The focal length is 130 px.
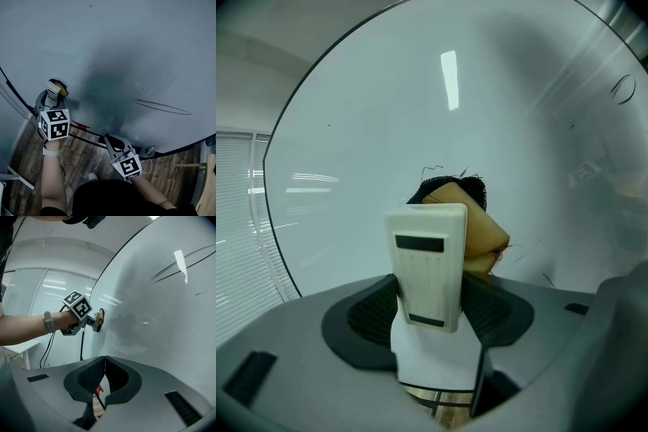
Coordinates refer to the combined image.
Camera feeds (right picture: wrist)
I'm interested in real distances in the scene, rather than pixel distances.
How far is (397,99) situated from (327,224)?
17.2cm

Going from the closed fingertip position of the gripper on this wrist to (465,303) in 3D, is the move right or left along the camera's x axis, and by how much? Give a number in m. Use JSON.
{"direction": "right", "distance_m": 0.023}

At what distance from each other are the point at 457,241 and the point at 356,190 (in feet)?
0.377

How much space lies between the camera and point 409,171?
10.8 centimetres

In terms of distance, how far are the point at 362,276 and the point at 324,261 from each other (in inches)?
3.27

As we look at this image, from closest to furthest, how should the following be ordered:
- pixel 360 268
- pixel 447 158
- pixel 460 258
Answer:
pixel 460 258
pixel 447 158
pixel 360 268

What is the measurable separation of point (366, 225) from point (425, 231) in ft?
0.272

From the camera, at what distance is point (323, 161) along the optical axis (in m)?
0.125

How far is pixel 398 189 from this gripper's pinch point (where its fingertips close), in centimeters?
8.3

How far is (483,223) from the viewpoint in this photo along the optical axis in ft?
0.292

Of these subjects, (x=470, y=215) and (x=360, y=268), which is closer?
(x=470, y=215)

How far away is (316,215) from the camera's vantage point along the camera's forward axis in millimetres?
143

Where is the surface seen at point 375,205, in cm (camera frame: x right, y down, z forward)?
(-5.6, -1.1, 12.0)

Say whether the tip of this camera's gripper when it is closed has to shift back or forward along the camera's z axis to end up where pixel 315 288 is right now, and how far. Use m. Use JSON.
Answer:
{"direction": "forward", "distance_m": 0.077}

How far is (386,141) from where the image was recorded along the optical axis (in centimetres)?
10.6

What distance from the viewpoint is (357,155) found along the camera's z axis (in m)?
0.114

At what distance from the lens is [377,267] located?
0.133 m

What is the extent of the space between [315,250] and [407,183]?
0.640 ft

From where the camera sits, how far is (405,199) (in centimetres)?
11.3

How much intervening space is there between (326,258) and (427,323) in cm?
17.2

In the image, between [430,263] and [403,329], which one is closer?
[430,263]

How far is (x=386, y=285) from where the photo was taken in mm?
75

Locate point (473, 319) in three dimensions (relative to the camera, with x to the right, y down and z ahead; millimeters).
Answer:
(28, 68, 69)

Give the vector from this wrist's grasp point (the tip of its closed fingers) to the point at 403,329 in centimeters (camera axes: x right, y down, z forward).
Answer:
(-4.2, 11.4, 3.6)

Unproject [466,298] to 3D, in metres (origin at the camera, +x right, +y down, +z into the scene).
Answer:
(0.025, 0.058, 0.080)

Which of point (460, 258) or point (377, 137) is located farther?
point (377, 137)

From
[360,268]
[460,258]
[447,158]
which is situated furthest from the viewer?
[360,268]
